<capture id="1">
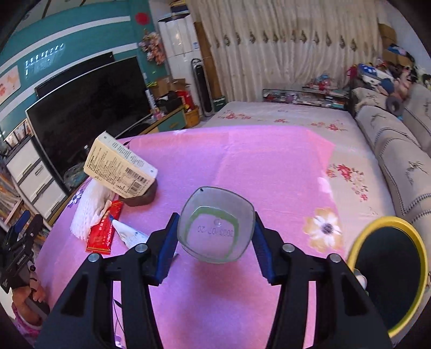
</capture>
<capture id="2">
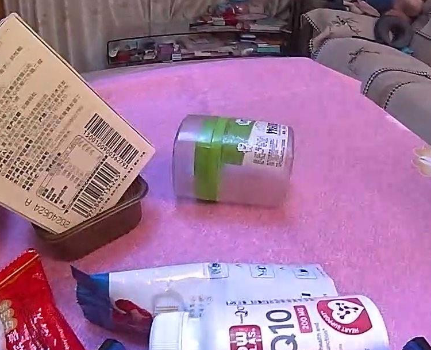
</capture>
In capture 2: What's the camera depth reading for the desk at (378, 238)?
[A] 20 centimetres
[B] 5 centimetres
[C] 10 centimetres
A
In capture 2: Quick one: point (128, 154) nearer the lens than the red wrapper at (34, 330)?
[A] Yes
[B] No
B
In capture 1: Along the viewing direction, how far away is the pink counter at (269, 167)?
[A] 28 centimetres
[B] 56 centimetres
A
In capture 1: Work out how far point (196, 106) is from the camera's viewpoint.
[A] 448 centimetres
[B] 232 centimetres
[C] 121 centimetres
B
